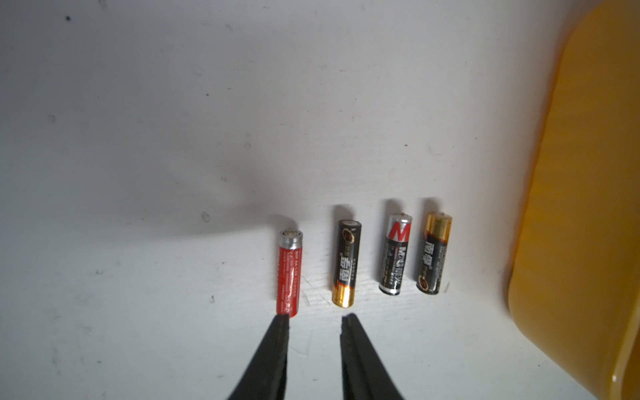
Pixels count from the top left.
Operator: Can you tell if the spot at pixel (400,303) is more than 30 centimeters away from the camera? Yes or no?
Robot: No.
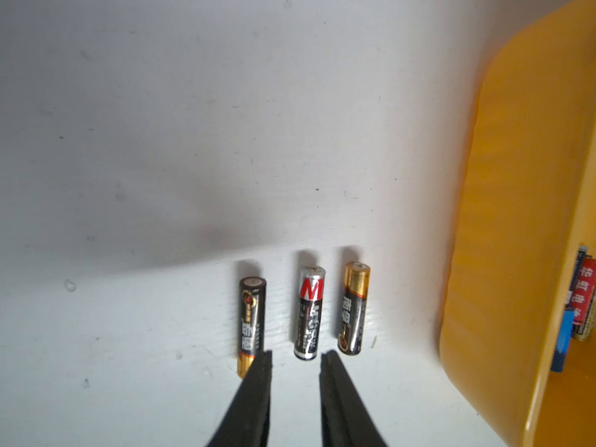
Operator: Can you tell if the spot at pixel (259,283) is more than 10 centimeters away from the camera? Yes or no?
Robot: Yes.
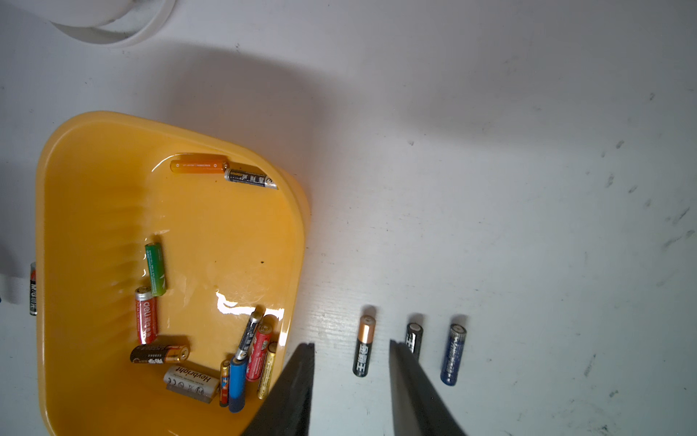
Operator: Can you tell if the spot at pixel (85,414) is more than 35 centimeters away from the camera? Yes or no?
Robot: No.
